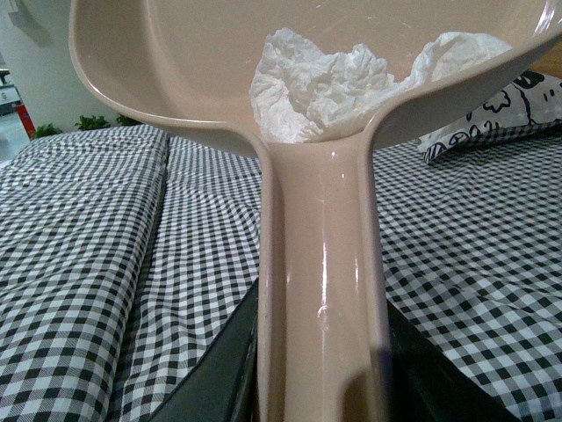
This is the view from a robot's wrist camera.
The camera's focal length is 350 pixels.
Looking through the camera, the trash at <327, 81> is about 14 centimetres away.
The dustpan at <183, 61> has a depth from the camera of 20 centimetres.
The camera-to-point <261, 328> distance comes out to 7 centimetres.
